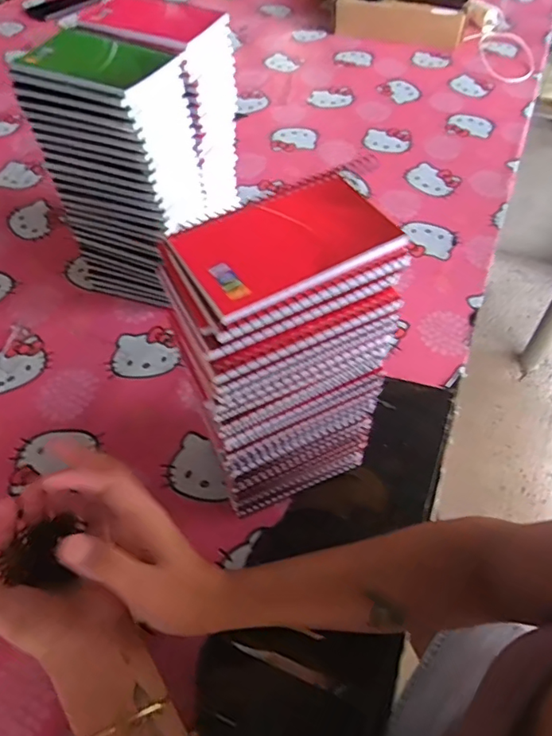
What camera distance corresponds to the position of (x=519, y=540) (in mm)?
390

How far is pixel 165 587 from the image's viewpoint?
35.7 centimetres

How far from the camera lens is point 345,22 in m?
1.132

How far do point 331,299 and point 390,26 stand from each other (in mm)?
1097

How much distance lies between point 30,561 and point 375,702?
28.9 centimetres

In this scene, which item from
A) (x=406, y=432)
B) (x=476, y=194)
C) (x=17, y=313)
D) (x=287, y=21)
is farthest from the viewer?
(x=287, y=21)

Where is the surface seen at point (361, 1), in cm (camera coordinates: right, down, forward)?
(18.1, -77.6, 107.3)

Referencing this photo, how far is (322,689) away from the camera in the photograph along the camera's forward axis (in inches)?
17.36

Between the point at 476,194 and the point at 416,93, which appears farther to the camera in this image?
the point at 416,93

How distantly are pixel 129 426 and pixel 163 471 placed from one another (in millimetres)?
66

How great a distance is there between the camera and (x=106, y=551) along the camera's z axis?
344 mm

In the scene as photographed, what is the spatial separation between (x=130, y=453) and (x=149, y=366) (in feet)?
0.353

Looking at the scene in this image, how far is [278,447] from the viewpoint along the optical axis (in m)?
0.420

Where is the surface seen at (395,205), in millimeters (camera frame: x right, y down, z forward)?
(180, -245, 782)

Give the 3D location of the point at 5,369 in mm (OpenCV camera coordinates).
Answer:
(-313, 0, 629)

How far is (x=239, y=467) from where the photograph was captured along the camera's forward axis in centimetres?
41.7

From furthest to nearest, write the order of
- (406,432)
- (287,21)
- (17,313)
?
(287,21)
(17,313)
(406,432)

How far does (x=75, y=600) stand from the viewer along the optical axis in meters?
0.377

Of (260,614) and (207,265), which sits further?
(260,614)

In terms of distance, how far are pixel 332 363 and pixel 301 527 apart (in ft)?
0.746

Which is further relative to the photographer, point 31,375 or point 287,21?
point 287,21

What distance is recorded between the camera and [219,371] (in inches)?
12.28

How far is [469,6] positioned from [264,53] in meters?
0.464
